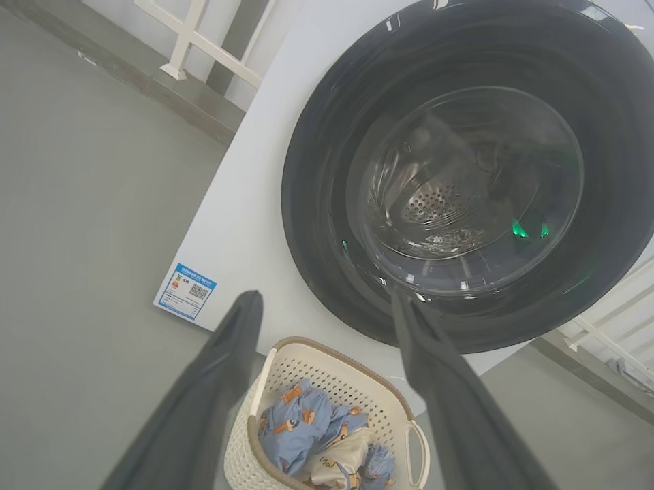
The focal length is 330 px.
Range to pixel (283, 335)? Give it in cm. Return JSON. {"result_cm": 61}
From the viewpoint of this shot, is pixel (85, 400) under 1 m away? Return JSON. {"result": true}
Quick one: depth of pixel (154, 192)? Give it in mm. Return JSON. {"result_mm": 844}
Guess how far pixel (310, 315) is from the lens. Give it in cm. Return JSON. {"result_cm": 58}
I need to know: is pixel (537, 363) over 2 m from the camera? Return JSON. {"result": false}
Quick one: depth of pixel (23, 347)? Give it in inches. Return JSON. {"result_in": 18}
